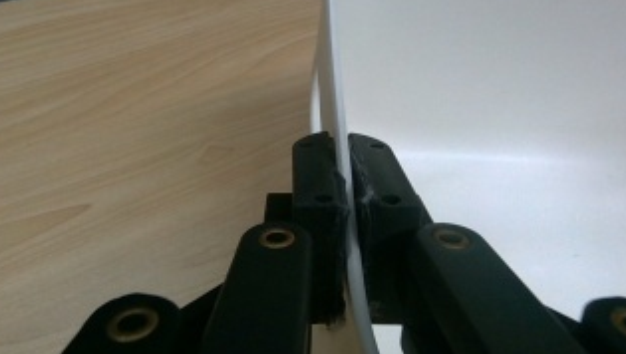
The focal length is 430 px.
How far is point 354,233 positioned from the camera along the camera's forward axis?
0.273 feet

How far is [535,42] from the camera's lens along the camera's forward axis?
0.22 metres

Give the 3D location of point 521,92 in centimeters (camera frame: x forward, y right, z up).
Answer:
(23.7, 11.4, 4.6)

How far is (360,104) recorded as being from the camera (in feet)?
0.76

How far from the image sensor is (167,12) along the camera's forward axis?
0.32m

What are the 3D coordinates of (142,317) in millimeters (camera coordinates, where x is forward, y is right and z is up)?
(61, -24, -20)

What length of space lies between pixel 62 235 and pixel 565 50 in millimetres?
278

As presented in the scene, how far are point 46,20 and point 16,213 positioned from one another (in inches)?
6.29

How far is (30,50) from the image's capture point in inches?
11.26

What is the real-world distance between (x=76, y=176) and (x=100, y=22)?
0.437ft

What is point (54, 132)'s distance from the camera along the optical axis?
0.25m

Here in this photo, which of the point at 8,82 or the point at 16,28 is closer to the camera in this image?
the point at 8,82

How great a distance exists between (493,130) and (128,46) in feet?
0.81

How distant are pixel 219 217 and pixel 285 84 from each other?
107 mm

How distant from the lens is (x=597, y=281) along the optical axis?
223 mm

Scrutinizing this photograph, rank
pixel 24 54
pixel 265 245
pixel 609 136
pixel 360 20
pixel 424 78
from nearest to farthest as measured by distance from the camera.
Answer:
1. pixel 265 245
2. pixel 360 20
3. pixel 424 78
4. pixel 609 136
5. pixel 24 54

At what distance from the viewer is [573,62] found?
228mm

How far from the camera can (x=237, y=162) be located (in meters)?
0.26

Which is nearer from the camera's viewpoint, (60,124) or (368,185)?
(368,185)

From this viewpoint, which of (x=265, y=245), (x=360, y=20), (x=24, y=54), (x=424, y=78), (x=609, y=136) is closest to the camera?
(x=265, y=245)

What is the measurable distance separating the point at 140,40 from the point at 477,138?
0.777 ft

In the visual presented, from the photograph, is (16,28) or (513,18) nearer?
(513,18)

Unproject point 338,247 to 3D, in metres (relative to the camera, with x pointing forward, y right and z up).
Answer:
(0.079, 0.005, -0.013)
